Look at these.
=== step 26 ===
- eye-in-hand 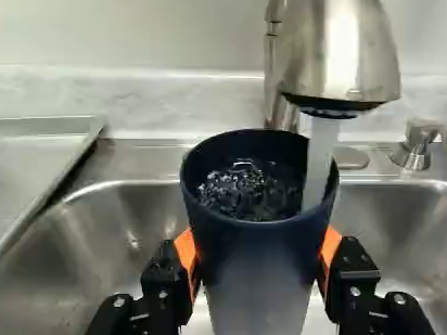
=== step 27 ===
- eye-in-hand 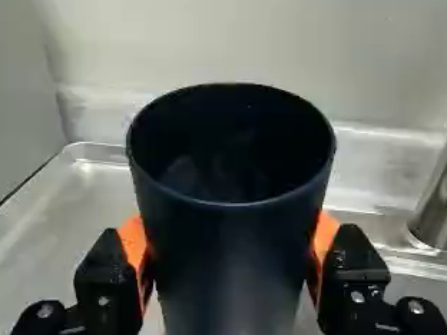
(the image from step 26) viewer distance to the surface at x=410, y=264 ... 0.362 metres
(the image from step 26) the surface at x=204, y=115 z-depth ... 0.420 metres
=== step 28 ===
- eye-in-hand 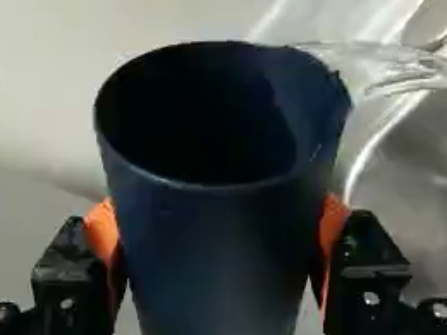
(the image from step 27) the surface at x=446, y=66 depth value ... 0.390 metres
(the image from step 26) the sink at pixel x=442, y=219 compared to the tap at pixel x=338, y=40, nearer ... The tap
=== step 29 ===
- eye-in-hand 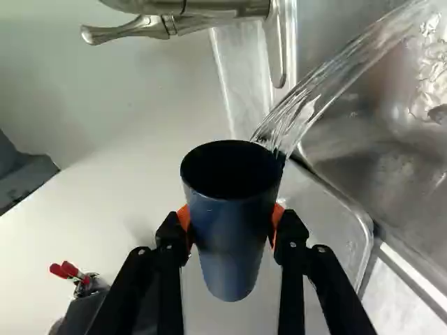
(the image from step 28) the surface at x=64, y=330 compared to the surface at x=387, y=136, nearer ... The surface at x=64, y=330
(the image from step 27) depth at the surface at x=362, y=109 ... 0.439 metres
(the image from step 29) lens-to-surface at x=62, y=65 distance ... 0.311 metres
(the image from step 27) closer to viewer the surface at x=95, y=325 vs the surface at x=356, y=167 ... The surface at x=95, y=325
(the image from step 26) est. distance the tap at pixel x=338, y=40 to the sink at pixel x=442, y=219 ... 0.355 metres
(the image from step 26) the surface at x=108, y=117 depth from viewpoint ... 0.432 metres
